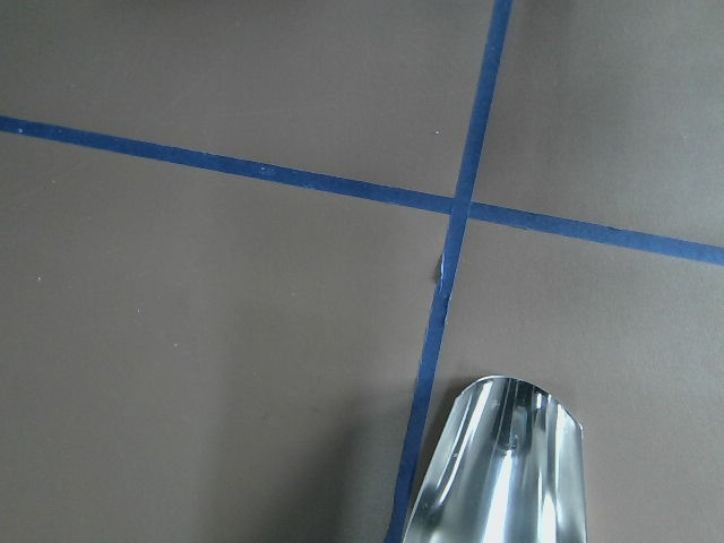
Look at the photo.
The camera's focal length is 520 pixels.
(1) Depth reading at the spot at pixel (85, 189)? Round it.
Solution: 13 in.
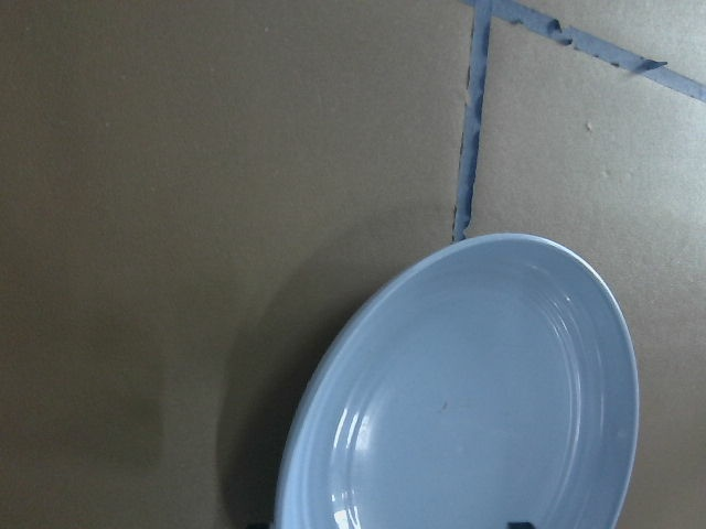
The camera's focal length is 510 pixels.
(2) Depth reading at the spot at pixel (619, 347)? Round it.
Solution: 10 in.
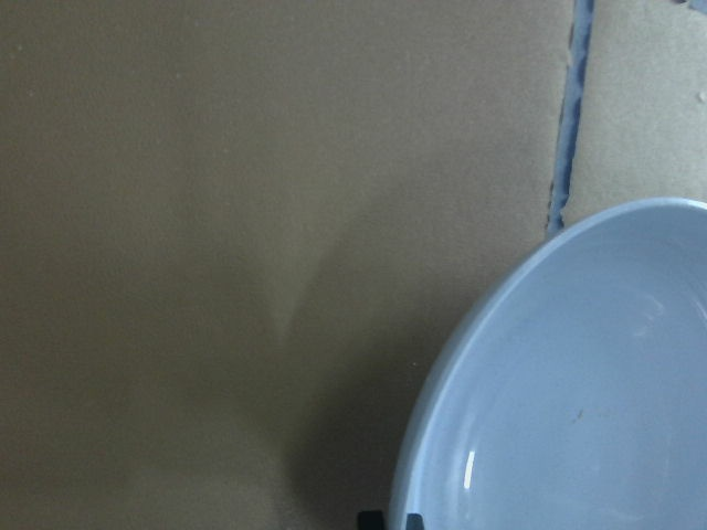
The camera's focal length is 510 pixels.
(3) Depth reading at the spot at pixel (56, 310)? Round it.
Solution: 5 in.
